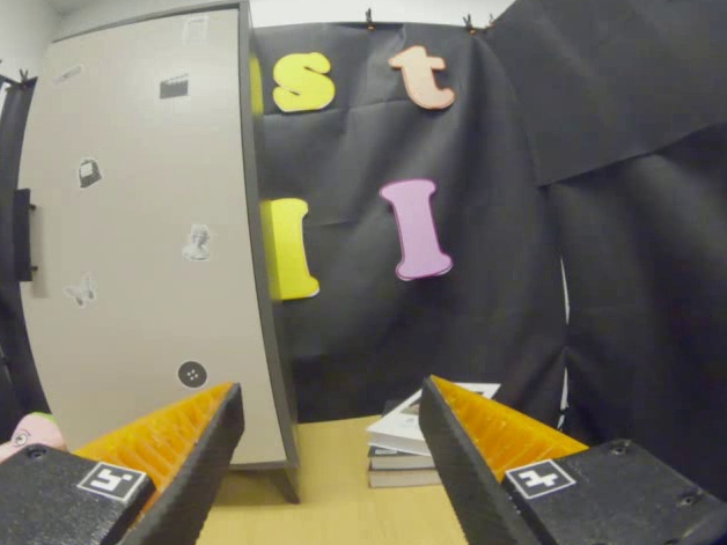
Determine the distance from the cabinet at pixel <147, 245> to point <379, 72>. No need to be exact. Write numbers in words.
Nine hundred sixteen millimetres
please estimate depth for the cabinet at pixel <147, 245>
No need to be exact. Write numbers in words.
Four hundred four millimetres
Can you tell how far point <524, 227> is from the camera? No need to be exact. Write numbers in words.
Nine hundred forty-nine millimetres
Is point <369, 46> more distant from the camera than 400 millimetres? Yes or no?
Yes
What's the distance from my viewpoint to point <379, 72>? No need to be exact. Write numbers in words.
Nine hundred sixty-four millimetres
Any idea how far point <571, 184> is from point <369, 46>? No need to be exact. Write numbers in words.
Seven hundred seventy-five millimetres
Report the point-to-point distance between point <468, 37> and point <524, 227>. No need to be exact. Write numbers in words.
Seven hundred forty-eight millimetres
